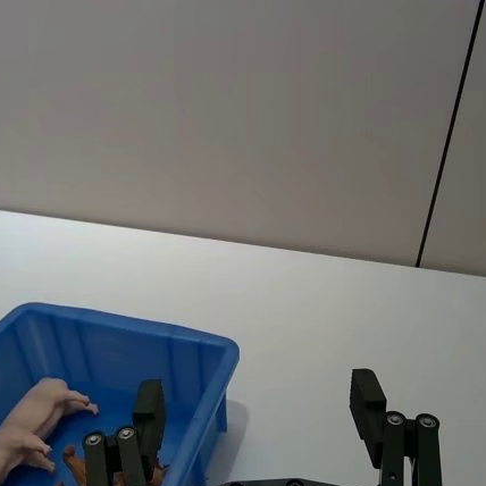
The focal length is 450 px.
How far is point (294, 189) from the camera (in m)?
0.52
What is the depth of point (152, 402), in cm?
16.1
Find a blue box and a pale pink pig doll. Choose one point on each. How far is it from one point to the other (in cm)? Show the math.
Blue box: pixel (103, 352), depth ≈ 34.3 cm
Pale pink pig doll: pixel (15, 443), depth ≈ 29.1 cm
Offset in the image plane ≈ 6.6 cm
Depth offset = 34.3 - 29.1 = 5.2 cm
Straight-line distance = √(offset in the image plane² + depth offset²) = √(6.6² + 5.2²) = 8.4 cm
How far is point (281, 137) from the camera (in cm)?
49.7
